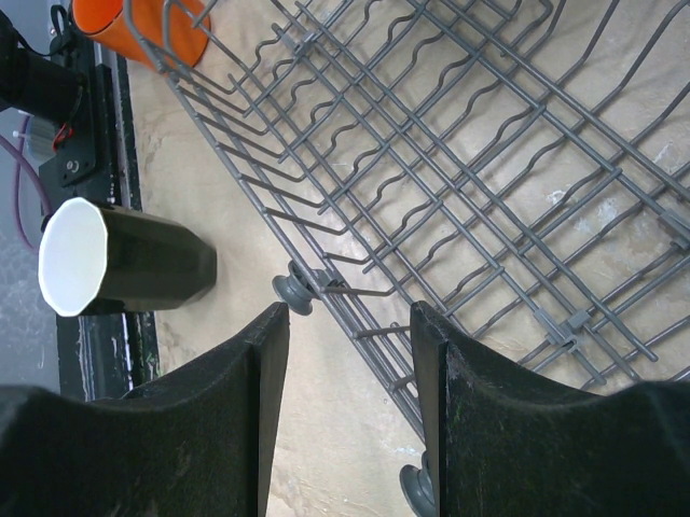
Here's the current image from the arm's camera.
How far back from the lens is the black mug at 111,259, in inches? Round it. Its depth is about 11 in.
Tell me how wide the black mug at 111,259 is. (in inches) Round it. Around 3 in, I'd say.
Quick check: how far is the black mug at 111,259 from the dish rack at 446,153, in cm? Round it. About 24 cm.
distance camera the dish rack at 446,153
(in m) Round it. 0.29 m, roughly.
